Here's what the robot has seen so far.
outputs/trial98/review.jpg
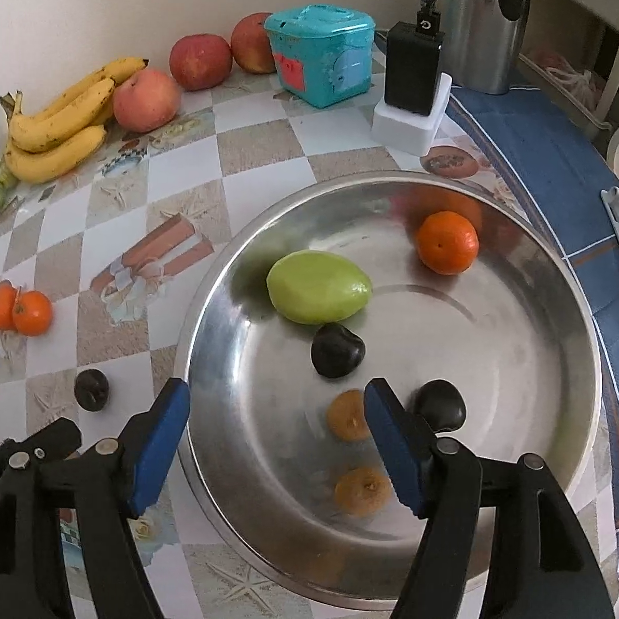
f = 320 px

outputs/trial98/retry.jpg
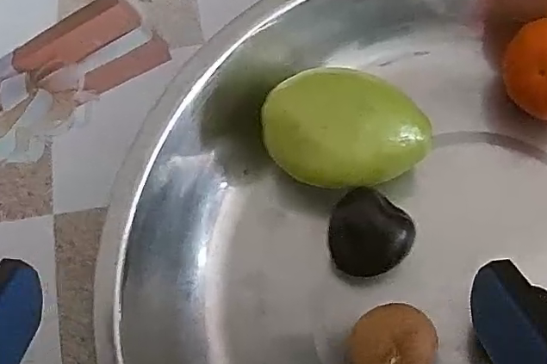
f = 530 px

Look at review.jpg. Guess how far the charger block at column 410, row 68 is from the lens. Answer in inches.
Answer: 6in
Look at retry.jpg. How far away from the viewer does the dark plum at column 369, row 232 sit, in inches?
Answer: 6in
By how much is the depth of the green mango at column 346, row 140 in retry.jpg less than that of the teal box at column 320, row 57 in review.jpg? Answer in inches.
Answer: 2in
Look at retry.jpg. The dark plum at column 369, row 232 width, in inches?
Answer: 1in
